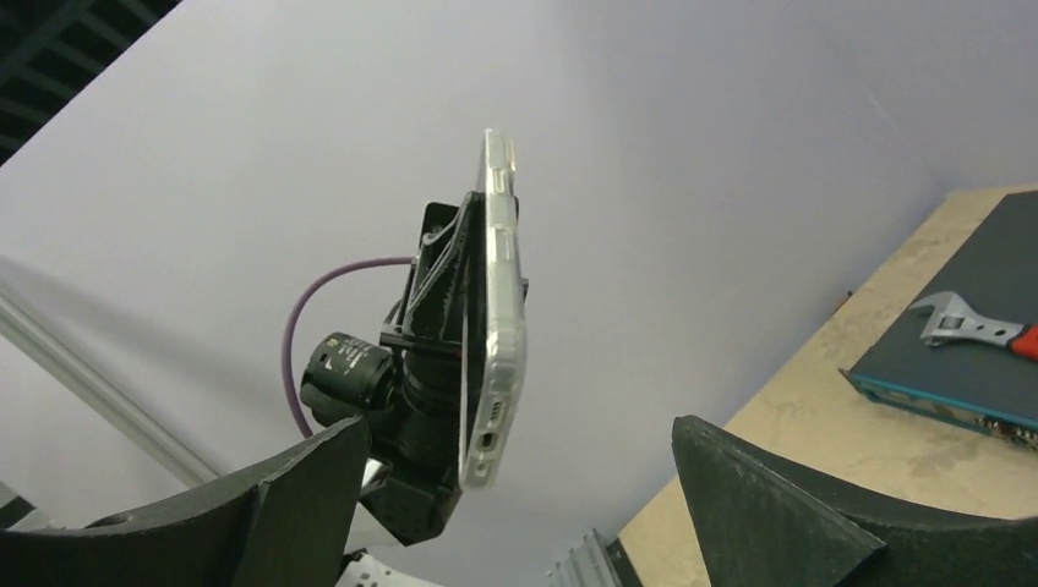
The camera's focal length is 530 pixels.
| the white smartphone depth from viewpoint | 13.8 cm |
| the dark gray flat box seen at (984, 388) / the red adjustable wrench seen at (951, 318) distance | 9.0 cm |
